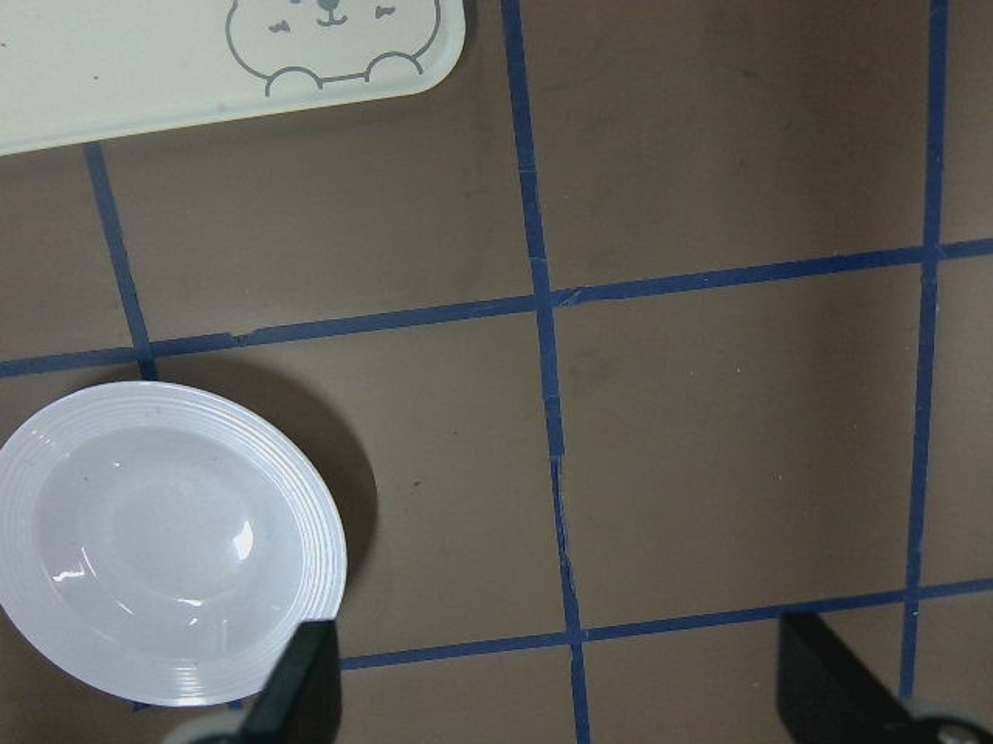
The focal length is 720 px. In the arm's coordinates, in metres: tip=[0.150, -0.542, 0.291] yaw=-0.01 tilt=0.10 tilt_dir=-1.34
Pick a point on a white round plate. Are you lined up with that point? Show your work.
White round plate: pixel (174, 538)
Going straight down, the gripper lands at: (507, 364)
Error right in the picture ≈ -0.219 m
Error up in the picture ≈ -0.109 m
Picture right, in the arm's axes = (cos(yaw), sin(yaw)) = (cos(-0.01), sin(-0.01)) = (1.000, -0.010)
Picture up, in the arm's axes = (-sin(yaw), cos(yaw)) = (0.010, 1.000)
Move = error right * picture right + error up * picture up = -0.219 * (1.000, -0.010) + (-0.109) * (0.010, 1.000) = (-0.220, -0.107) m
Target = tip + move = (0.150, -0.542) + (-0.220, -0.107) = (-0.070, -0.649) m
Distance to move = sqrt((-0.220)^2 + (-0.107)^2) = 0.245 m
Lined up (within 0.02 m)? 0.245 >= 0.02, so no
